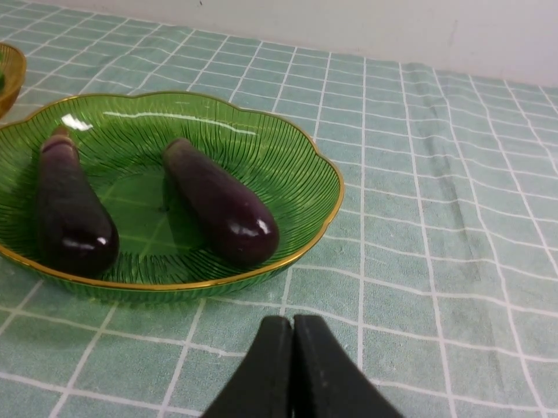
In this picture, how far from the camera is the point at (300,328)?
106 millimeters

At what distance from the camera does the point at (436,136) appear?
560 millimeters

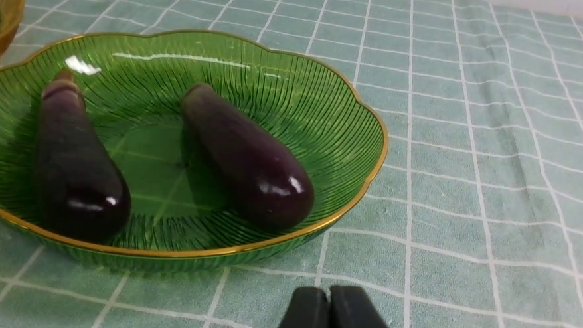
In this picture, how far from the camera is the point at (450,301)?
318 millimeters

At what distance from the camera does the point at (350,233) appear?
353 millimeters

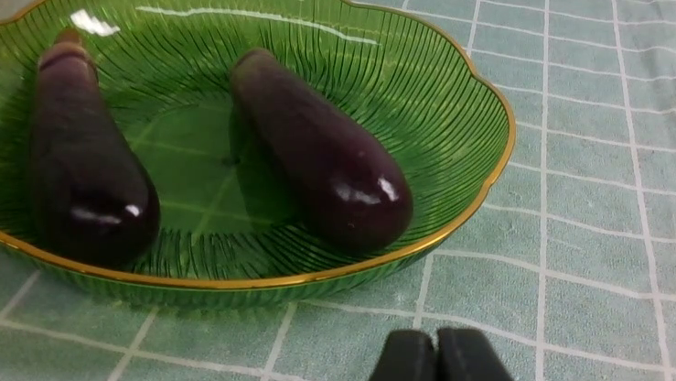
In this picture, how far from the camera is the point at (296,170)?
341 millimeters

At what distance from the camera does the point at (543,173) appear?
411 millimeters

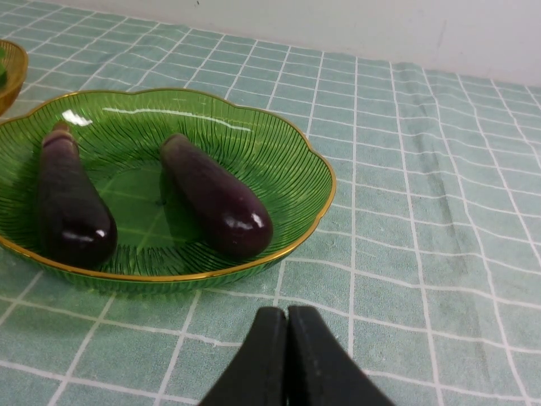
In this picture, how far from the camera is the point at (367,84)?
665 millimeters

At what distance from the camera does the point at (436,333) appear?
316 millimeters

